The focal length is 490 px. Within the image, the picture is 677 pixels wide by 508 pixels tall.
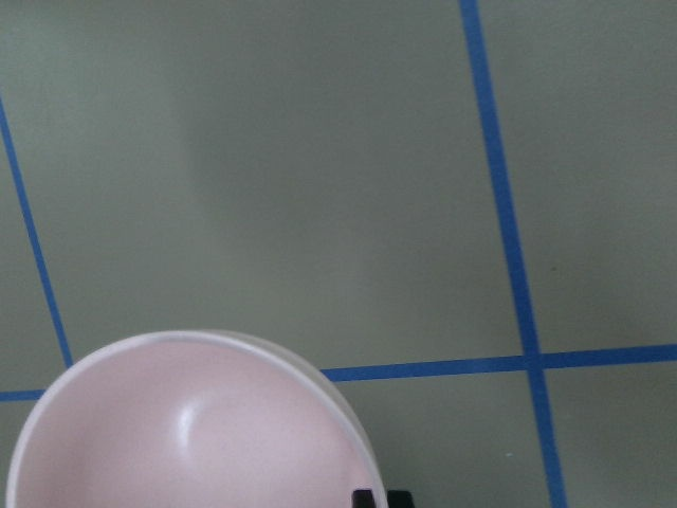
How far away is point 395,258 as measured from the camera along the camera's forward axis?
1.063ft

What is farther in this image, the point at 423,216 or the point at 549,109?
the point at 423,216

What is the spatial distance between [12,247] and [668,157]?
512mm

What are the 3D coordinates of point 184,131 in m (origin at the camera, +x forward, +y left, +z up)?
(0.363, 0.115, 0.090)

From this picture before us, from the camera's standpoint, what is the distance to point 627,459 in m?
0.295

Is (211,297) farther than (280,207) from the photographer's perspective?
Yes

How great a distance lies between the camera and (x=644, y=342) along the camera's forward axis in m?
0.282

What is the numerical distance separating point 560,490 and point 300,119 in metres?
0.295

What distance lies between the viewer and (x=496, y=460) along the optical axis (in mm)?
321

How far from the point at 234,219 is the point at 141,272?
0.328 feet

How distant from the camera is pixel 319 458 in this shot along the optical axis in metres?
0.189

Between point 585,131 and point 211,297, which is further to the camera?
point 211,297

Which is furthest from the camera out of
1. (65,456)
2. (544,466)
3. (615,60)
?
(544,466)

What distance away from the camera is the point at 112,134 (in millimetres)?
386

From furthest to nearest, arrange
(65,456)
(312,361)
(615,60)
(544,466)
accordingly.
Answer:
(312,361), (544,466), (615,60), (65,456)

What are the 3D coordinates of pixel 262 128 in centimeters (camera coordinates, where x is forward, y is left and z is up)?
(34.2, 5.3, 8.7)

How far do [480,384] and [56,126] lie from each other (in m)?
0.387

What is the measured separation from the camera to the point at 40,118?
0.407 metres

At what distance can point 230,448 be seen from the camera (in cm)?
19.6

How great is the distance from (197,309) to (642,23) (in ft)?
1.129

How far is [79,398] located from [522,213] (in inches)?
9.72

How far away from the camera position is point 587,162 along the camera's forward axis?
10.92 inches

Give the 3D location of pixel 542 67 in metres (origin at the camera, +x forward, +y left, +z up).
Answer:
(0.278, -0.116, 0.105)
